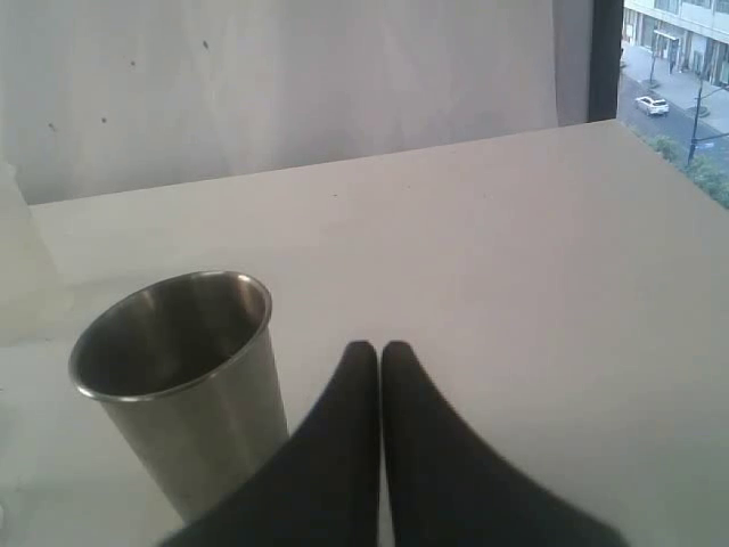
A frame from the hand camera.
Question: Pixel (x=301, y=309) vs pixel (x=247, y=475): is the first one farther from the camera?
Answer: yes

Question: i need the depth for pixel (x=559, y=233)
Measure in m. A rough figure will do.
Answer: ~0.53 m

Question: If I drew a straight line from pixel (x=559, y=233) to pixel (x=247, y=475), how long would it be? Measure in m. A rough figure will do.
Answer: ~0.37 m

Question: Need the farther of pixel (x=83, y=252) and pixel (x=456, y=419) from the camera.
Answer: pixel (x=83, y=252)

